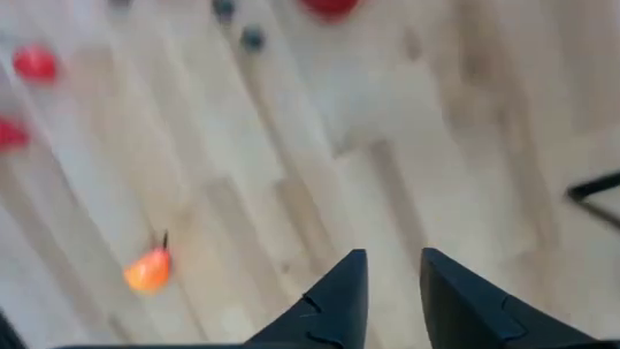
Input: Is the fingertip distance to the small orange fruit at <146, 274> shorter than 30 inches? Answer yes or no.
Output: yes
